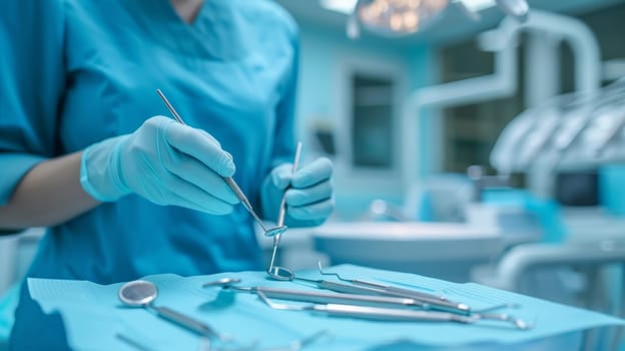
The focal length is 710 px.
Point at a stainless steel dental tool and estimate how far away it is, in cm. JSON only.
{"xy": [393, 312], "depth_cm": 49.0}
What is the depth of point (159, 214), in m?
0.76
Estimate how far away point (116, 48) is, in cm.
75.4
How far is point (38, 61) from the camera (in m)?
0.73
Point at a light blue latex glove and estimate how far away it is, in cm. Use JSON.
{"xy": [160, 166], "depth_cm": 63.8}
